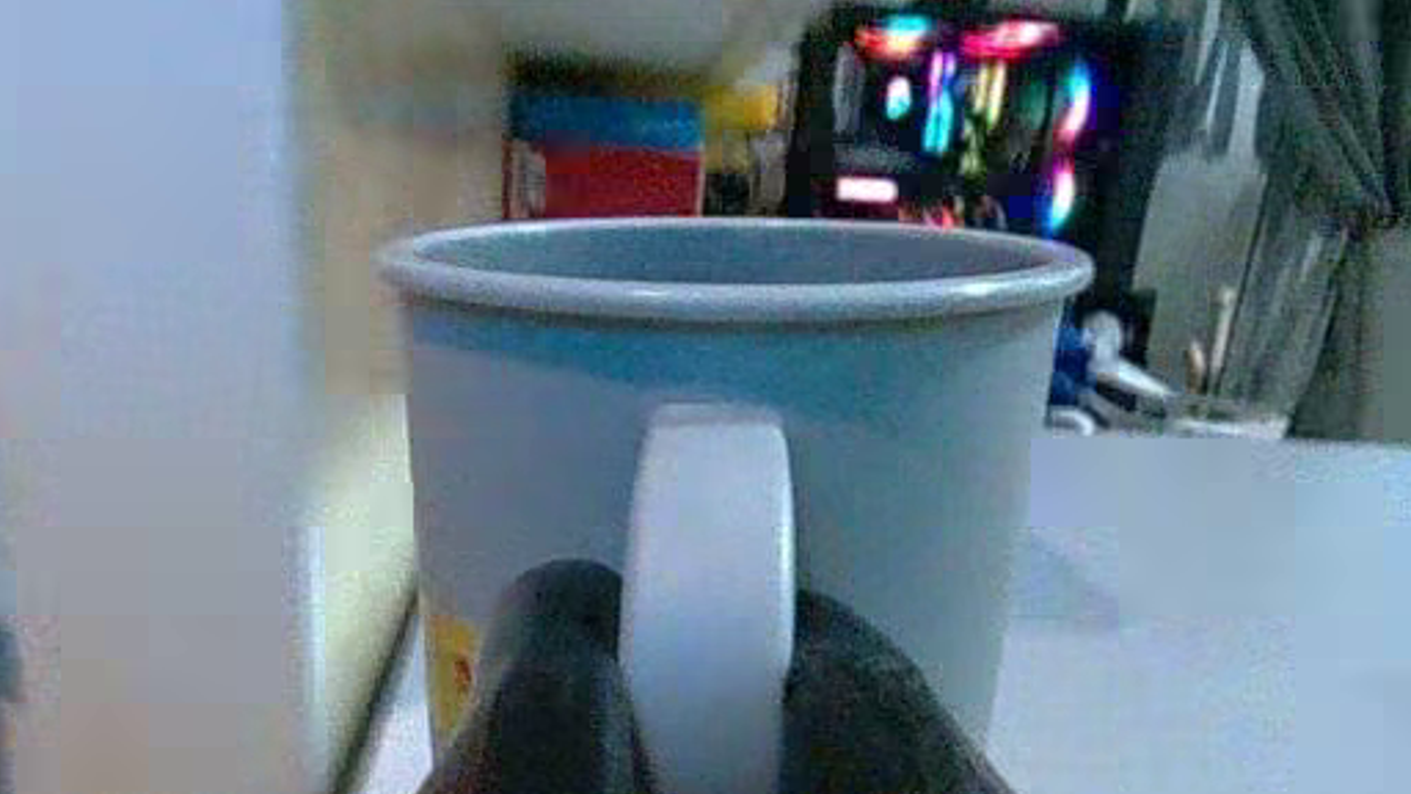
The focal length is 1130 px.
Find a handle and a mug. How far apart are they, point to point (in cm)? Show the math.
Handle: at (709, 591), depth ≈ 7.8 cm
Mug: at (734, 412), depth ≈ 9.5 cm
Offset across the image ≈ 1.5 cm
Depth offset = 9.5 − 7.8 = 1.7 cm
Distance = √(offset across the image² + depth offset²) = √(1.5² + 1.7²) = 2.3 cm
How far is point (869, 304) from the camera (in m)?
0.092
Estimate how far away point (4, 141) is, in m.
0.273
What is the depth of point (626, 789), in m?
0.066
